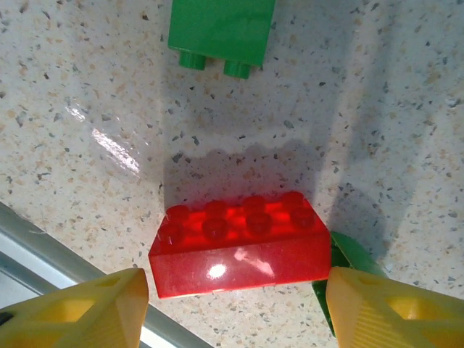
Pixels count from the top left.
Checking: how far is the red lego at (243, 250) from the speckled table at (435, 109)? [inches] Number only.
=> 3.8
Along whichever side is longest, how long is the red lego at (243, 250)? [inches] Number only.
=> 2.5
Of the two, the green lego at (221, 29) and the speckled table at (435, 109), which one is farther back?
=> speckled table
